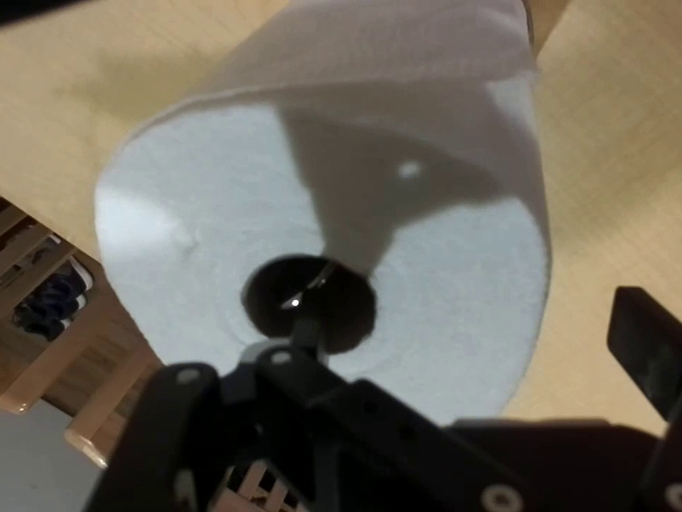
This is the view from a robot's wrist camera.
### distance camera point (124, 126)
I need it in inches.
Looks like 20.3 inches.

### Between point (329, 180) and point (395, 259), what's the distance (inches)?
Straight line: 1.1 inches.

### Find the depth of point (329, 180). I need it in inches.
Close to 5.0 inches.

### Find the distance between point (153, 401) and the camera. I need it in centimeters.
About 10.2 centimeters from the camera.

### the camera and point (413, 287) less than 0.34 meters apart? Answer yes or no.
Yes.

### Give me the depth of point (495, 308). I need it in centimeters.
The camera is 14.1 centimeters from point (495, 308).

